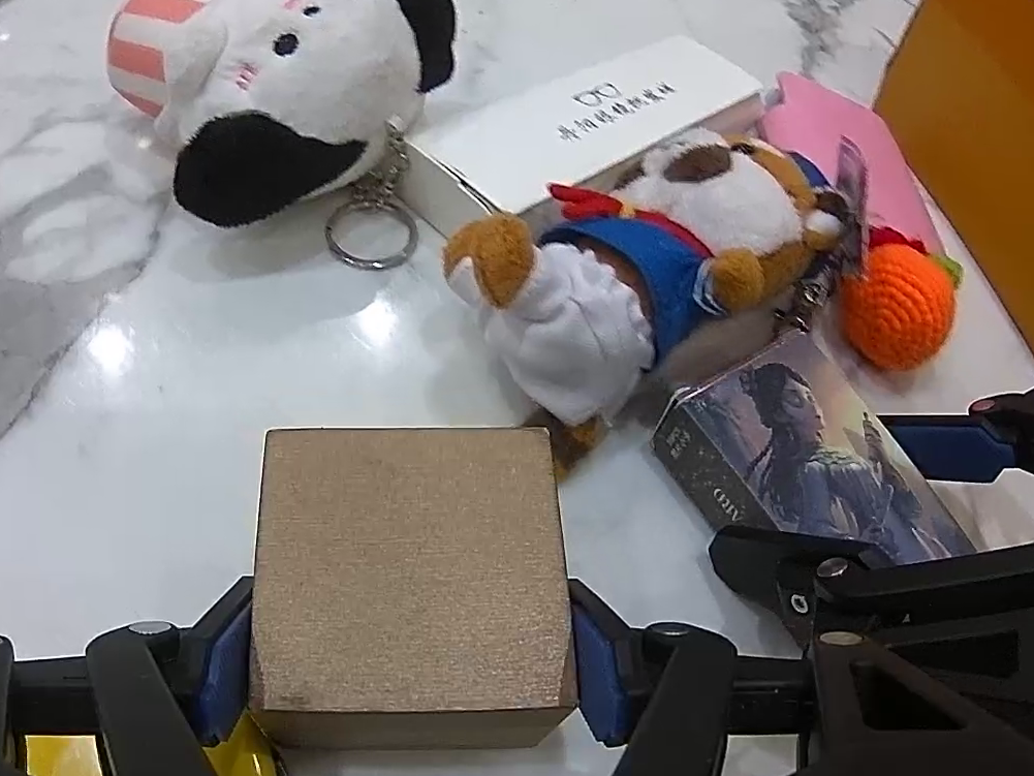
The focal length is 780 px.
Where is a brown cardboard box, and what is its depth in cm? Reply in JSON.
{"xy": [413, 609], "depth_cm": 12.4}
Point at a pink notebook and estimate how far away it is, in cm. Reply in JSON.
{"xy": [809, 124], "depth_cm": 27.2}
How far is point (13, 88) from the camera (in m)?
0.285
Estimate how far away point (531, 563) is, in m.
0.129
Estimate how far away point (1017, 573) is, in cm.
10.4
